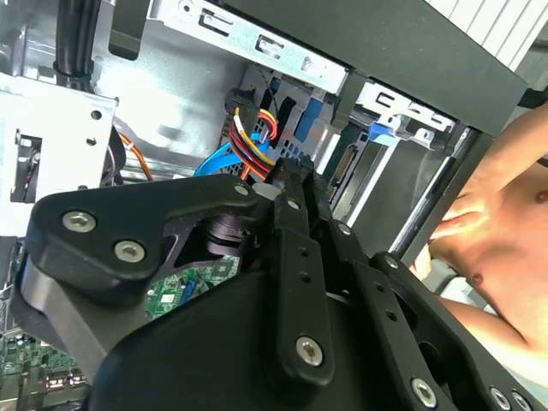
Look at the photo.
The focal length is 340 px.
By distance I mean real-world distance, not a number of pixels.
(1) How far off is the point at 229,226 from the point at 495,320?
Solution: 80.1 centimetres
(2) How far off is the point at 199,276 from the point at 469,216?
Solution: 37.1 centimetres
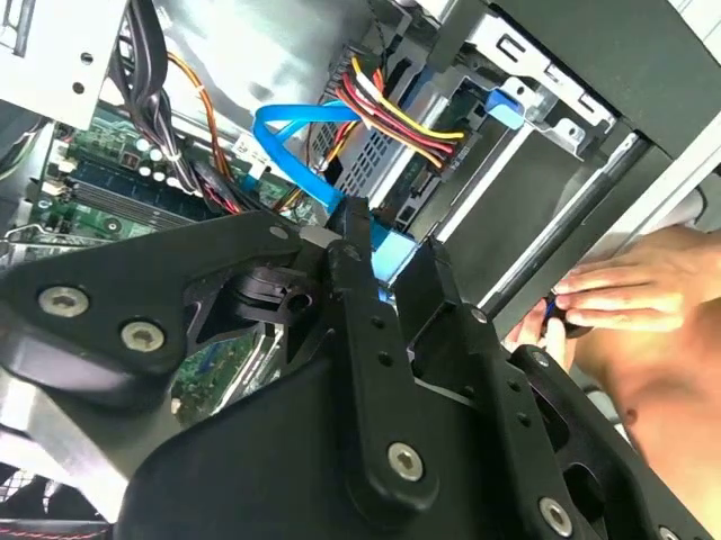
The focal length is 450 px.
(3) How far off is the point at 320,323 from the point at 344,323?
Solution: 1.9 centimetres
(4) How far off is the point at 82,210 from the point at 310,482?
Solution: 31.8 centimetres
